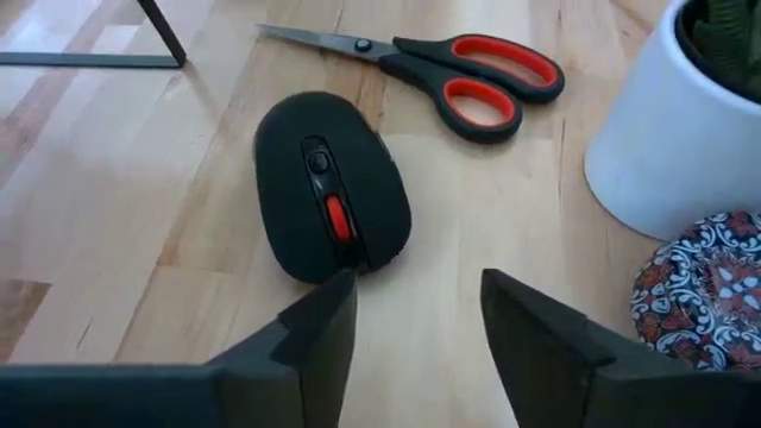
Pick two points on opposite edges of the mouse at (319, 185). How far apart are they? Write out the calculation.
True span ≈ 5.9 cm
Edges: (260, 200), (396, 167)
Span in pixels = √((396 - 260)² + (200 - 167)²) = 140 px
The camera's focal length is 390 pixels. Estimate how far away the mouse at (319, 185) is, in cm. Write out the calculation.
Depth = focal length × true span / span in pixels = 390 × 5.9 / 140 = 16.4 cm
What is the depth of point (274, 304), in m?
0.167
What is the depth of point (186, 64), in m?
0.251
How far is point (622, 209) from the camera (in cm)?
17.1
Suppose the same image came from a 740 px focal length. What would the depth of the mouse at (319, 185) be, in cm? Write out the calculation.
Depth = focal length × true span / span in pixels = 740 × 5.9 / 140 = 31.2 cm
